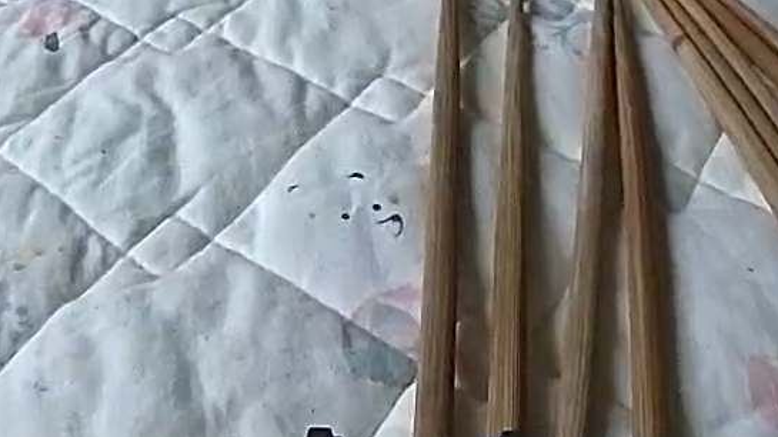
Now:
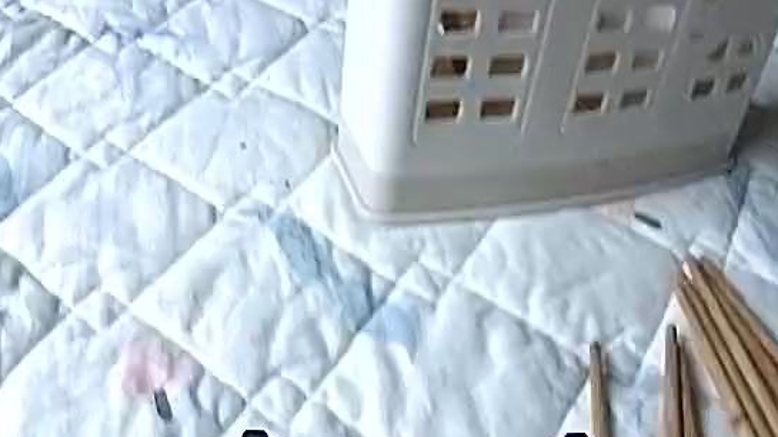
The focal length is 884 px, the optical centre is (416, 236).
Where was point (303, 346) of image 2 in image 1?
out of view
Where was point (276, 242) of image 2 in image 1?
out of view
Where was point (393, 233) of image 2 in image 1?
out of view
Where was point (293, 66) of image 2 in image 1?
out of view
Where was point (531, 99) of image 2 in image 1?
out of view
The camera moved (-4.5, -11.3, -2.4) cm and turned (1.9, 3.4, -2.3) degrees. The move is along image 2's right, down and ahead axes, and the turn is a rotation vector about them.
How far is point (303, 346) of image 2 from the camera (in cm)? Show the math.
Same point in image 1: out of view, so can't triangulate
Depth ~ 30.3 cm
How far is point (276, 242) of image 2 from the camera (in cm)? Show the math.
Same point in image 1: out of view, so can't triangulate
Depth ~ 33.8 cm
